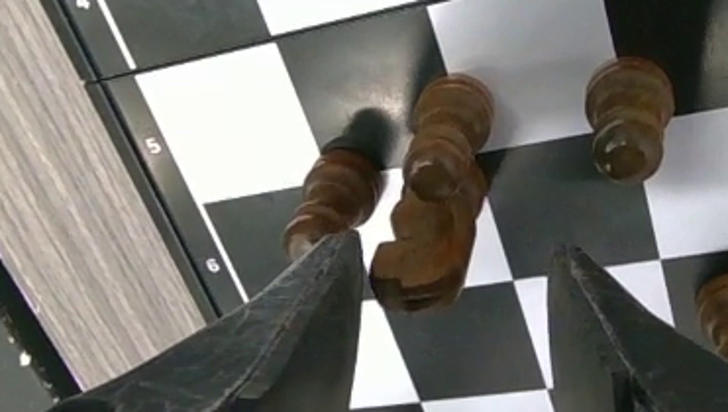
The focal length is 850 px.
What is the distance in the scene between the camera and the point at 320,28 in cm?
16.4

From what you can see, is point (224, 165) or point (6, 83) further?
point (6, 83)

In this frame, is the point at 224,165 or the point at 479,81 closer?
the point at 479,81

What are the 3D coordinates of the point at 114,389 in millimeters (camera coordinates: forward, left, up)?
(87, 24, -18)

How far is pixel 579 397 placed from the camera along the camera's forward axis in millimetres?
102

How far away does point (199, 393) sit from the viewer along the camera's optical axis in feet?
0.276

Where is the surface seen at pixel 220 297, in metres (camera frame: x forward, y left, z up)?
(0.207, 0.033, -0.021)

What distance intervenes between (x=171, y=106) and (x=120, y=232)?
2.21 inches

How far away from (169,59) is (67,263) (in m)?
0.085

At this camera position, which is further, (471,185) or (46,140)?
(46,140)

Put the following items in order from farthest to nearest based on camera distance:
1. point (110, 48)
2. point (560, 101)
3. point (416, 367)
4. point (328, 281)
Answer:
point (416, 367)
point (110, 48)
point (560, 101)
point (328, 281)

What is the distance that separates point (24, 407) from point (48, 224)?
0.239 ft

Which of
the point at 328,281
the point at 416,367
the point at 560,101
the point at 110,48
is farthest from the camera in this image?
the point at 416,367

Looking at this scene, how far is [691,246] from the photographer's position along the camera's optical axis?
167 mm

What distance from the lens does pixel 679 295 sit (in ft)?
0.570

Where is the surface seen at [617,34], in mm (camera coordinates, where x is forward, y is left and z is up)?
(148, -46, 31)

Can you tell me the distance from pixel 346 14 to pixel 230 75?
0.094 feet

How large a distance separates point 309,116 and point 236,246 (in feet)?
0.130

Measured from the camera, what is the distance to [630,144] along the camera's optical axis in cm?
13.2

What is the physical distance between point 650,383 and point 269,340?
0.043 m

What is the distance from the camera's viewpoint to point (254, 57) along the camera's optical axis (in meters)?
0.170

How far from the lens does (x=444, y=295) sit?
14.3cm

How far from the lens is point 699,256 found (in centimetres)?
16.8
